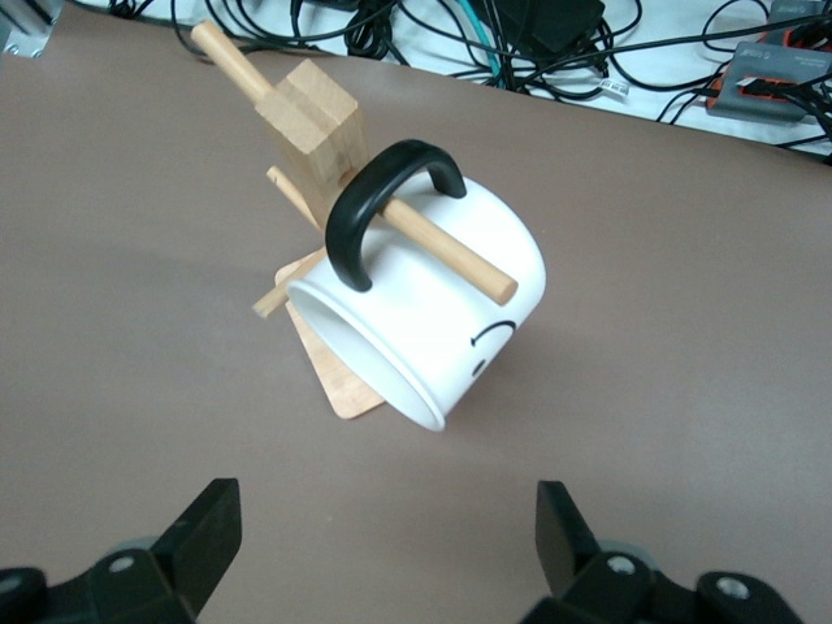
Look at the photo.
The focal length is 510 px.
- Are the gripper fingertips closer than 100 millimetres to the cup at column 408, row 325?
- Yes.
